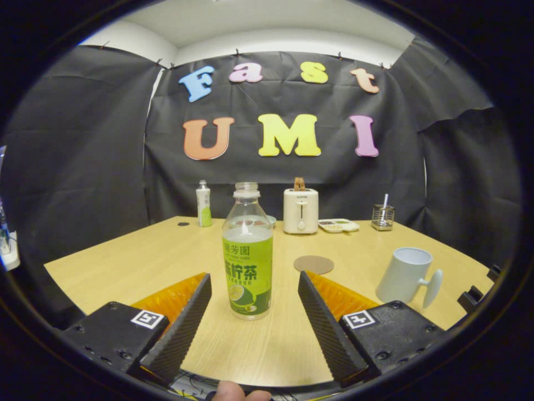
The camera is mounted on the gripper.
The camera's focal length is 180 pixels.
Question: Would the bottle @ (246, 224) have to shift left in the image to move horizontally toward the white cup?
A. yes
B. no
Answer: B. no

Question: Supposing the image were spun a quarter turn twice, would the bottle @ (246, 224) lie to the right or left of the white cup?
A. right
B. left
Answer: A. right

